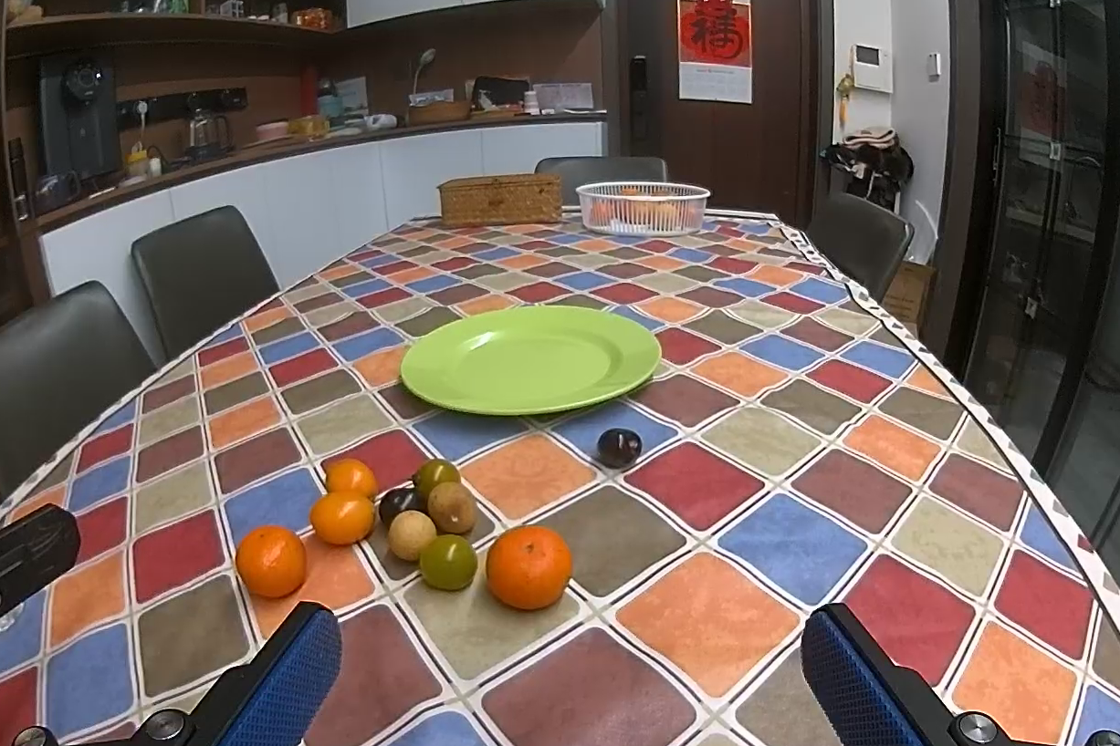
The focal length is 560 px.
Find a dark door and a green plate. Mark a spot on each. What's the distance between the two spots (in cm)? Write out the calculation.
Dark door: at (779, 61), depth ~ 199.1 cm
Green plate: at (532, 360), depth ~ 49.4 cm
Gap in the image plane ~ 189.7 cm
Depth gap = 199.1 - 49.4 = 149.7 cm
Total distance = sqrt(gap in the image plane**2 + depth gap**2) = sqrt(189.7**2 + 149.7**2) = 241.7 cm
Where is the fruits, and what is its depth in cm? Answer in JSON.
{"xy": [418, 527], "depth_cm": 28.1}
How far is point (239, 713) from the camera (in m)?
0.067
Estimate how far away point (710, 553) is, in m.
0.291
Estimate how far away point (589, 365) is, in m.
0.480
